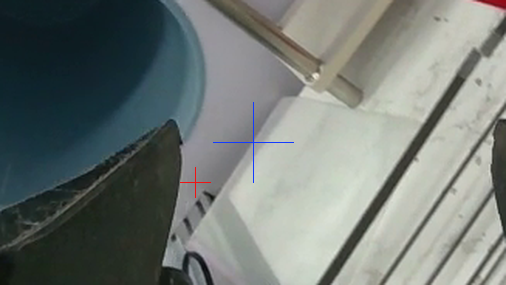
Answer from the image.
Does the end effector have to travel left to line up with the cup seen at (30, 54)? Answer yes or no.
Yes.

